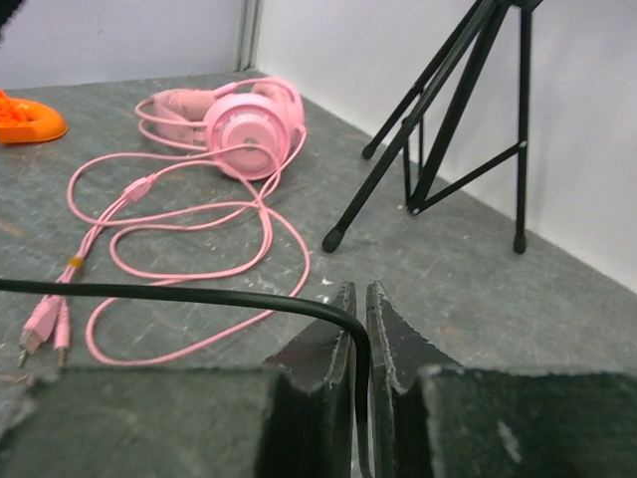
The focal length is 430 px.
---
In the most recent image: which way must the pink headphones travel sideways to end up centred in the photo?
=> right
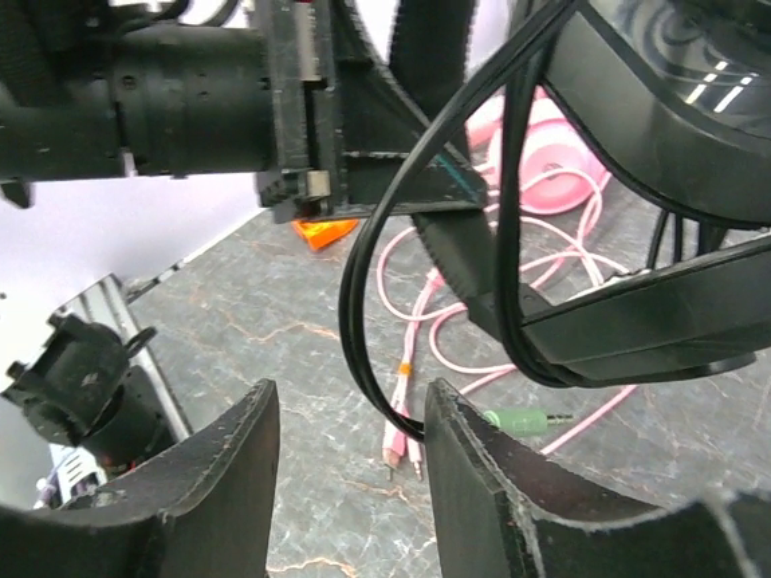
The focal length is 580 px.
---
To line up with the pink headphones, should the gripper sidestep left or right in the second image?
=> right
